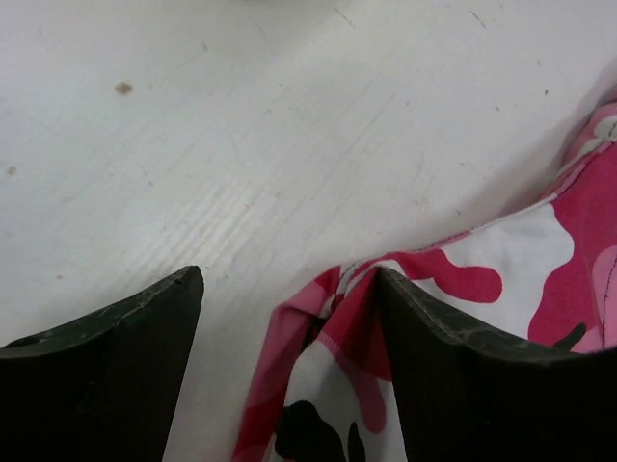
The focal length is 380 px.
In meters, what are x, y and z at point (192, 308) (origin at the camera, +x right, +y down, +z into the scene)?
(-0.041, 0.028, 0.141)

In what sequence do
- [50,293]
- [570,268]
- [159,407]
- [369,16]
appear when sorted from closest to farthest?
1. [159,407]
2. [50,293]
3. [570,268]
4. [369,16]

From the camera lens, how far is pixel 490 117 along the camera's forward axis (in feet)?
0.763

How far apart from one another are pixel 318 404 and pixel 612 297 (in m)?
0.161

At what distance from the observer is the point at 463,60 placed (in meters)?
0.234

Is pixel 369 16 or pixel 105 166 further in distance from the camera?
pixel 369 16

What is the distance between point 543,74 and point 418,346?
0.831 feet

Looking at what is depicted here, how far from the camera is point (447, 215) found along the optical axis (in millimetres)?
206

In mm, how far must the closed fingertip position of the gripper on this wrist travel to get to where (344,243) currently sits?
43

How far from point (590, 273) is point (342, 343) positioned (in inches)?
5.12

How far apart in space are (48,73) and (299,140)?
0.108 metres

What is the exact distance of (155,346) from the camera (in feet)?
0.349

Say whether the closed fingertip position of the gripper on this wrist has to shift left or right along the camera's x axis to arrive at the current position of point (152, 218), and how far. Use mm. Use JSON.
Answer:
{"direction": "left", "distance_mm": 55}

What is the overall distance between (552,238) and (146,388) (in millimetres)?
171

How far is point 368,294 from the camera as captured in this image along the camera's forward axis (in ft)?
0.445

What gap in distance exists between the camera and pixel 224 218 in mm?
164

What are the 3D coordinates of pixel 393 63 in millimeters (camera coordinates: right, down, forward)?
(53, -98, 214)

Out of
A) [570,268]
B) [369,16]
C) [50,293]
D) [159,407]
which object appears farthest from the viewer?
[369,16]

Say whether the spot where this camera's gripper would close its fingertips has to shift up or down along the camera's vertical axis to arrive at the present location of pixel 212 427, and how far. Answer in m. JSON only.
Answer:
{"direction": "down", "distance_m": 0.059}

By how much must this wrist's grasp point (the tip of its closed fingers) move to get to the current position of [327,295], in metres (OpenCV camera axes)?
(0.015, 0.007, -0.003)

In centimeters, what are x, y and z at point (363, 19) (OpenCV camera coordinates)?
(3.5, -12.2, 21.3)

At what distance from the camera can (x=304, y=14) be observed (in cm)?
19.9

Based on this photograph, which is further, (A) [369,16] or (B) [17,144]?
(A) [369,16]

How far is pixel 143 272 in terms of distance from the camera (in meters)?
0.149

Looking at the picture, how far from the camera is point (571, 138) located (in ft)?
0.837

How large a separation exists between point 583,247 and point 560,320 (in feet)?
0.116
